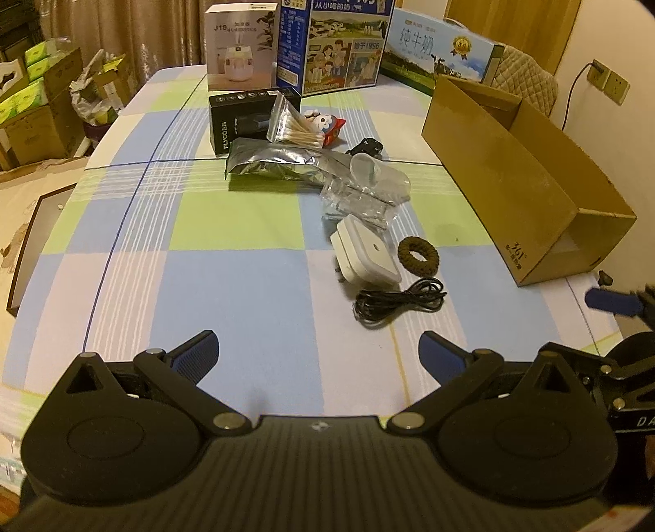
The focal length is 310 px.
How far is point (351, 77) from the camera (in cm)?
57.6
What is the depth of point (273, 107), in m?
0.36
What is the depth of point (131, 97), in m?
0.90
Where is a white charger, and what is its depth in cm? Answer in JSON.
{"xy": [364, 259], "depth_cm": 25.4}
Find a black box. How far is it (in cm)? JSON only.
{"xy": [237, 113], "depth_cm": 36.9}
